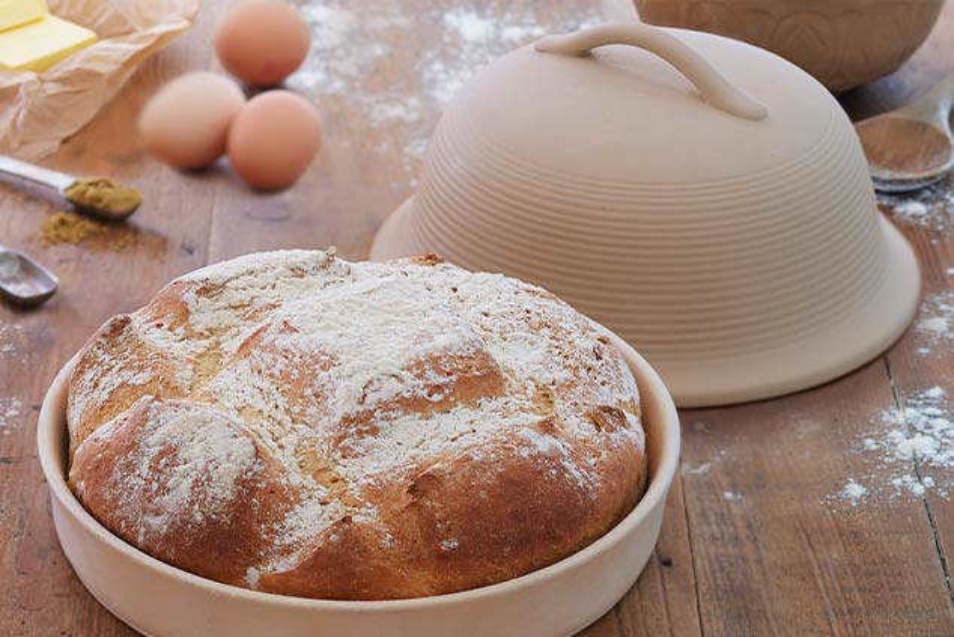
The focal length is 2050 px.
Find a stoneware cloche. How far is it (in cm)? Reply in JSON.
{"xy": [670, 205], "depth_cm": 104.8}
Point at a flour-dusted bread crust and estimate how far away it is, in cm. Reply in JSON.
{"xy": [352, 428], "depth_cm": 81.5}
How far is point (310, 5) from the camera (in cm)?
152.4
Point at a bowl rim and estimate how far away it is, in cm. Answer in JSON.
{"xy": [497, 589], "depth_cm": 78.4}
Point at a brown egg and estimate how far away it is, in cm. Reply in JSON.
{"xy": [190, 119], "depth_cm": 125.3}
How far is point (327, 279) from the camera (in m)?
0.91
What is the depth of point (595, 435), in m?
0.84
